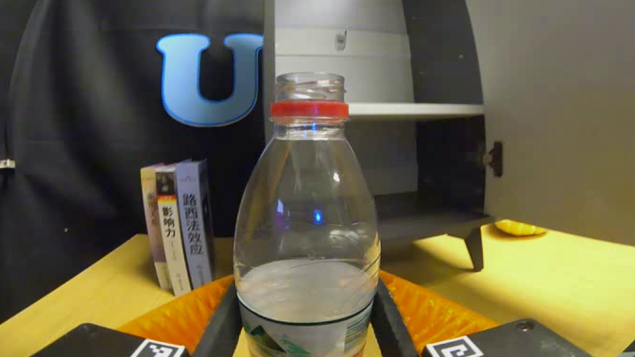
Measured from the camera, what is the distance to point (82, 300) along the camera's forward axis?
36.0cm

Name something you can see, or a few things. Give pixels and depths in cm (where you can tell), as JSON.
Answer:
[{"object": "clear plastic bottle", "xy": [306, 233]}, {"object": "grey cabinet", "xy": [363, 25], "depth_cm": 64.3}]

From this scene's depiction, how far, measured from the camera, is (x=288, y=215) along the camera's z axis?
10.6 centimetres

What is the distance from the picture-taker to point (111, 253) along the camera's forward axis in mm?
581

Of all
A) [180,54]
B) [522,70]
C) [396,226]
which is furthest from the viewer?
[180,54]

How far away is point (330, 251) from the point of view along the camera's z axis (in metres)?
0.105

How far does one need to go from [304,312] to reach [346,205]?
0.161 feet

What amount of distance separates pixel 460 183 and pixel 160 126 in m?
0.741

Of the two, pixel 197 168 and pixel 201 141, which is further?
pixel 201 141

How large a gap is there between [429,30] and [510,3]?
267mm

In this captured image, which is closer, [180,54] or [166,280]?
[166,280]

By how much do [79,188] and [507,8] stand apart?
3.633 ft

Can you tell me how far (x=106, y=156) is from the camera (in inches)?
27.47

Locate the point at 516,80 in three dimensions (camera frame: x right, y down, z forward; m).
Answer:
(0.296, -0.148, 0.353)

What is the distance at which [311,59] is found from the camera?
63.0cm

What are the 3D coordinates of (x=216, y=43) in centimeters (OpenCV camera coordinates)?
(-28.1, -41.6, 72.5)

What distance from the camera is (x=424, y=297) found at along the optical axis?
0.399ft

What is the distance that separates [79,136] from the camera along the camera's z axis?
0.663 meters
